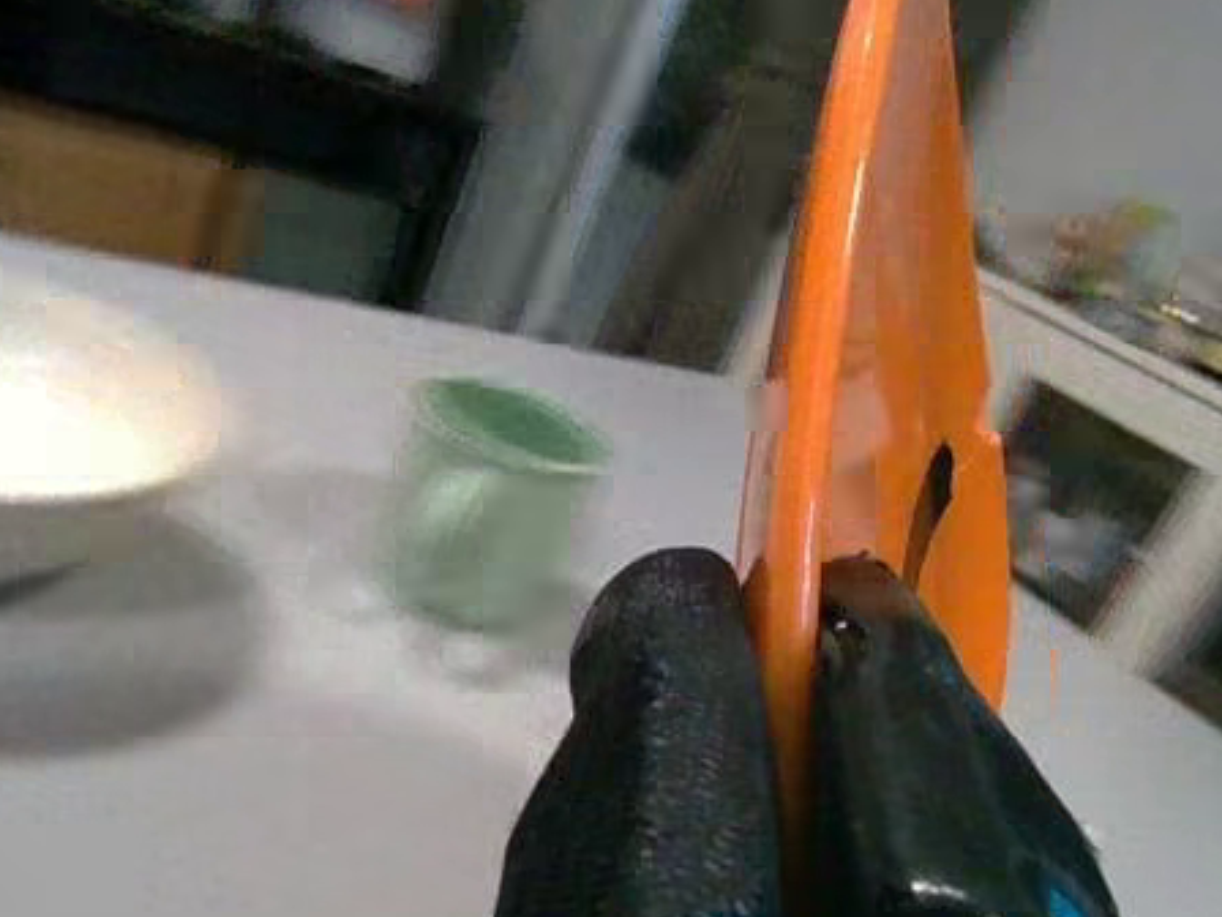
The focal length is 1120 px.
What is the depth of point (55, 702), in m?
0.343
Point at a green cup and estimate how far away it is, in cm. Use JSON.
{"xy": [484, 500], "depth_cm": 44.0}
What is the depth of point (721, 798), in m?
0.062
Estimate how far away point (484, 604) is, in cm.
47.0
